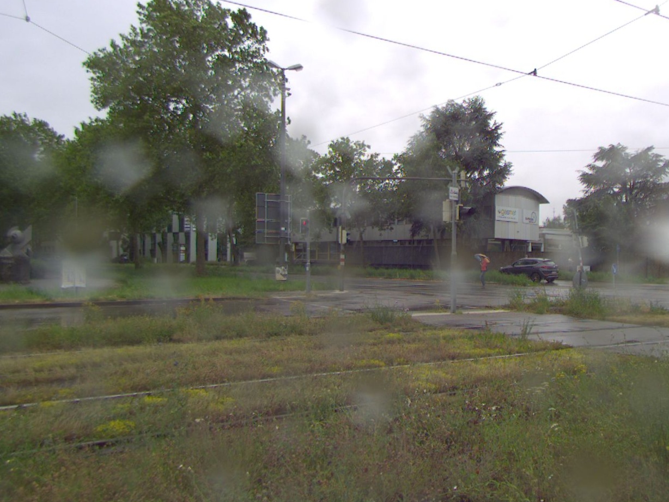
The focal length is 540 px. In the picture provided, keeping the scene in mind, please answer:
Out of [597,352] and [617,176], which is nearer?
[597,352]

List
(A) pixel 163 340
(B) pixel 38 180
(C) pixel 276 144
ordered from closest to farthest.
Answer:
(A) pixel 163 340 → (C) pixel 276 144 → (B) pixel 38 180

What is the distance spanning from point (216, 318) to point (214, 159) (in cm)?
2863

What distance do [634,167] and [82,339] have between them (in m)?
77.4

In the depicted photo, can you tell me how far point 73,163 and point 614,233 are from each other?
154 feet

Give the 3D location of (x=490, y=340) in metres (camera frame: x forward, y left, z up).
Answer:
(8.71, -2.60, -1.43)

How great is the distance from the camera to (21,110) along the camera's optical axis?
69934mm

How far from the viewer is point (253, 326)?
10.4 meters

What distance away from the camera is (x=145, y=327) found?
968cm

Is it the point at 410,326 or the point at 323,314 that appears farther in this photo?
the point at 323,314

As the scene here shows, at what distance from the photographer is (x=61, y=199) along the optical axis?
5298cm

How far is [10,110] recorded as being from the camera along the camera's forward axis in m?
69.0

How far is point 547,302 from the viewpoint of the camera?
48.7 ft

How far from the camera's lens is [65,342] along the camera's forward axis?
8.94m

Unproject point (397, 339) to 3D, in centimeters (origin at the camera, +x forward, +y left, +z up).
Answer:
(885, -106, -141)

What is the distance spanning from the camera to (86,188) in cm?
3930

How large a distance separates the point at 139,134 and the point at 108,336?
26.4 metres

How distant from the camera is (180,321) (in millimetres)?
10136

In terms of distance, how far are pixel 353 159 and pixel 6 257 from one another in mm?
35470

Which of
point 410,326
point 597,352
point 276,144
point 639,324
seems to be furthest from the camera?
point 276,144

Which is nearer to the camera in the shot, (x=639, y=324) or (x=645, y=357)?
(x=645, y=357)

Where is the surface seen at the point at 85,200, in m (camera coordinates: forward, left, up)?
(40.59, 17.75, 3.50)

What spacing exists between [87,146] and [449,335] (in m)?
31.8
